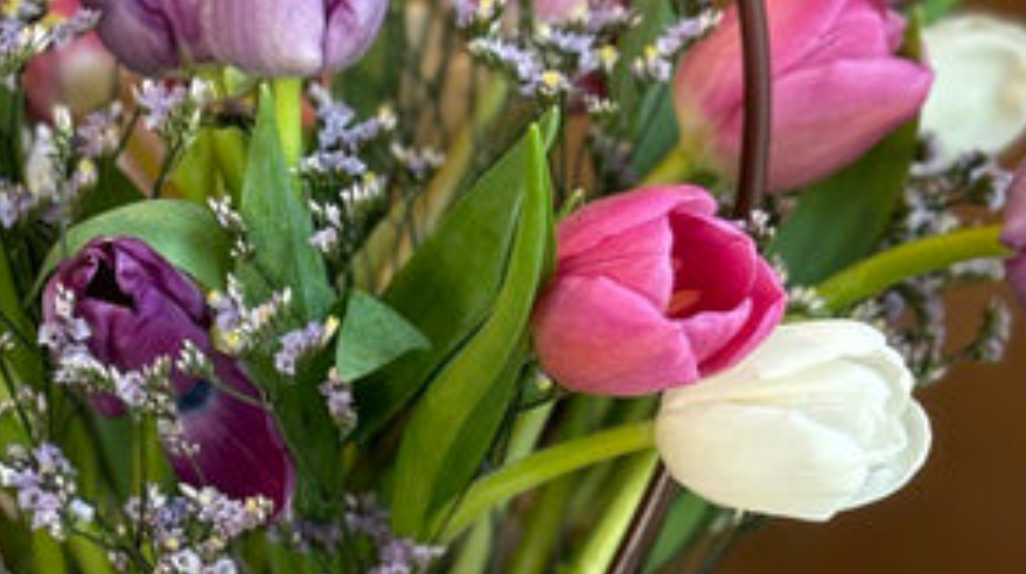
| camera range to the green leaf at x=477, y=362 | 0.704 m. |
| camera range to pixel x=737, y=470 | 0.696 m. |
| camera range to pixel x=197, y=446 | 0.704 m. |
